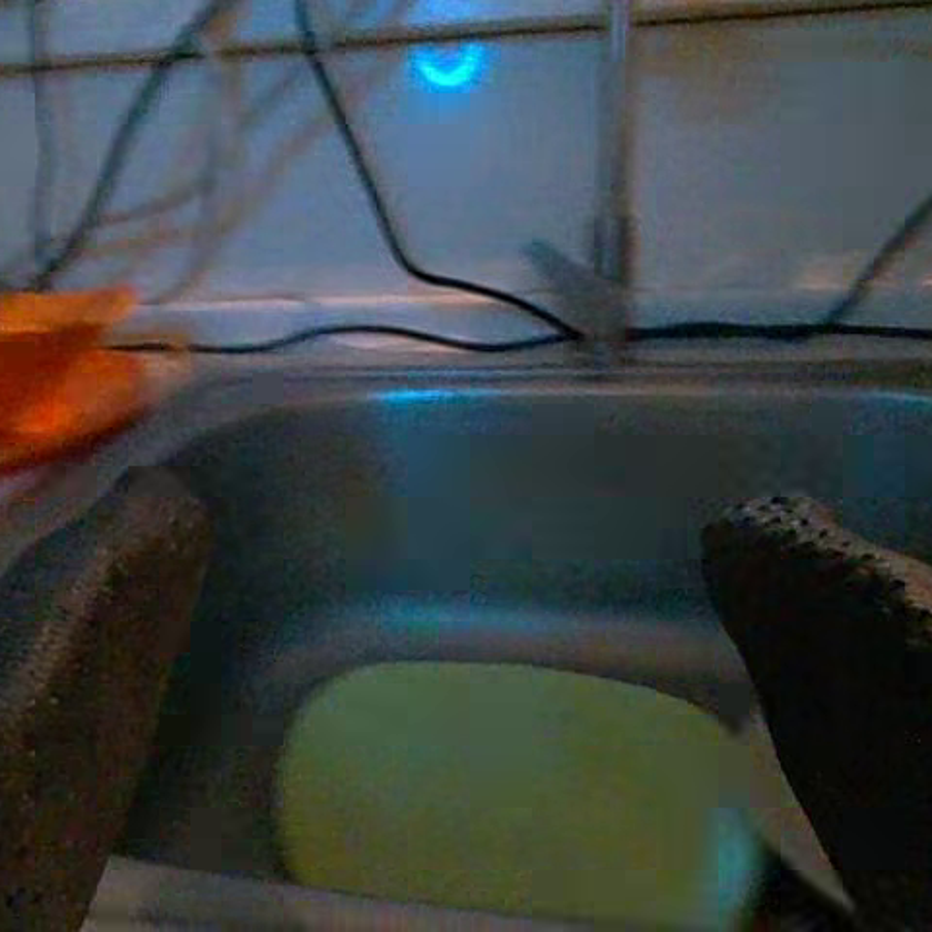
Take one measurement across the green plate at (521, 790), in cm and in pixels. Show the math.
Real size ≈ 20.9 cm
Endpoints: (280, 763), (718, 812)
Apparent size = √((718 − 280)² + (812 − 763)²) = 441 px
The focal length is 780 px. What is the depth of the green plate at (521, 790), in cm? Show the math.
Distance from the camera = focal length × real size / apparent size = 780 × 20.9 / 441 = 37.0 cm
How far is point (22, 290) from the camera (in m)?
0.555
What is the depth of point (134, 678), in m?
0.076
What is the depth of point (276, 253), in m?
0.538
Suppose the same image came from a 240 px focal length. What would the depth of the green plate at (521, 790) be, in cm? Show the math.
Distance from the camera = focal length × real size / apparent size = 240 × 20.9 / 441 = 11.4 cm
